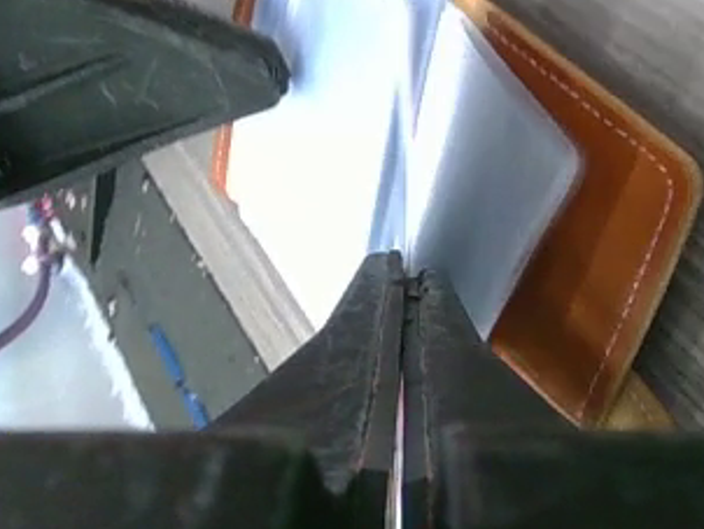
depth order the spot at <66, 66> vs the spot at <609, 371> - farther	The spot at <66, 66>.
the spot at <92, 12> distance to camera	21.0 cm.
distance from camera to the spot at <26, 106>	22.6 cm.
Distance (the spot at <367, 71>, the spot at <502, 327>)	6.6 cm.
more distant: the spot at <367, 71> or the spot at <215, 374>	The spot at <215, 374>.
